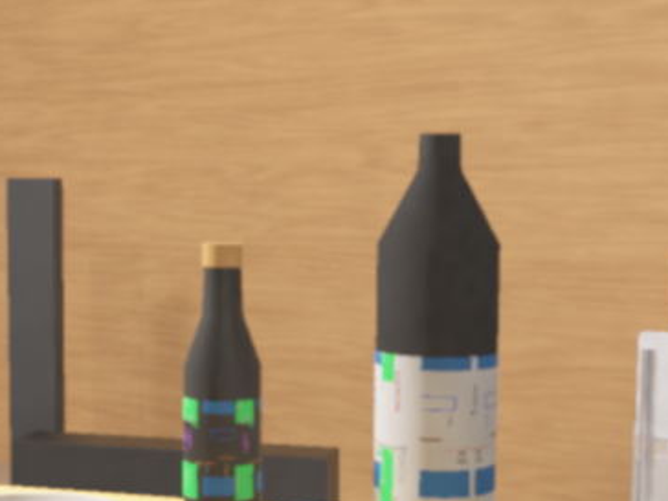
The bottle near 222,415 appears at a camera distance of 954 mm.
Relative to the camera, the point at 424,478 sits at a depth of 911 mm.
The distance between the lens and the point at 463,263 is 907 mm.
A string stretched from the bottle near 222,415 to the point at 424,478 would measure 156 mm.
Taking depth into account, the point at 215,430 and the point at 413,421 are 150 mm apart.
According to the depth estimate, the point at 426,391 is 909 mm from the camera.
